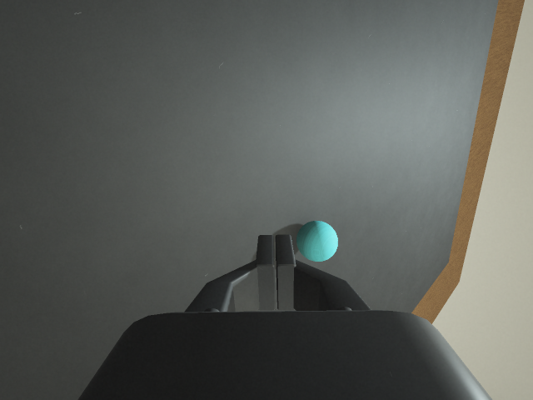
what move, relative to the hand itself, reaches the surface at (x=209, y=71)
No need to be exact.
Left 0.06 m, then up 0.10 m, then forward 0.13 m
Do we move right or left to line up with the ball at (x=316, y=241)?
Right
what move, relative to the hand itself, reaches the surface at (x=79, y=135)
No need to be exact.
Left 0.14 m, then up 0.05 m, then forward 0.07 m
The surface at (x=297, y=151): nearer than 0.4 m to the end effector's fingertips? True or false?
True
Need depth of the ball at (x=316, y=241) from the camera. No need to be exact.
About 0.29 m
